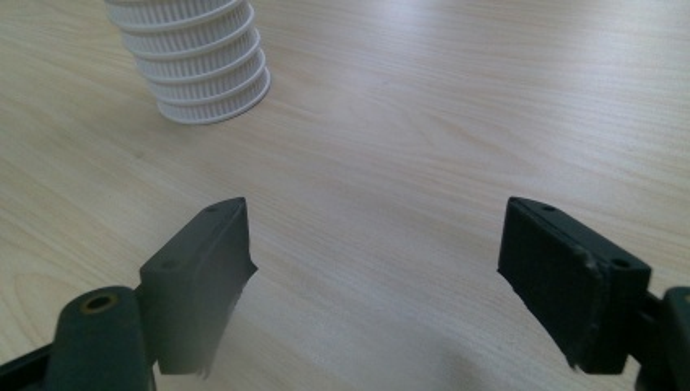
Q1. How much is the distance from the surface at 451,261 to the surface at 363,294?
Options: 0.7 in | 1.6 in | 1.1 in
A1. 1.6 in

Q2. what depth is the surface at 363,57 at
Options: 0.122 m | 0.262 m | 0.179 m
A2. 0.262 m

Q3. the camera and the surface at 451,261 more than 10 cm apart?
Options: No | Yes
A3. Yes

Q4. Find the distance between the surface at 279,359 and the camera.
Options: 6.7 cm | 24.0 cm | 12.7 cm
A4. 12.7 cm

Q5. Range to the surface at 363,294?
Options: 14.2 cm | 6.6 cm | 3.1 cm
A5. 14.2 cm

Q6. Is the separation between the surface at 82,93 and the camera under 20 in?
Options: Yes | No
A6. Yes

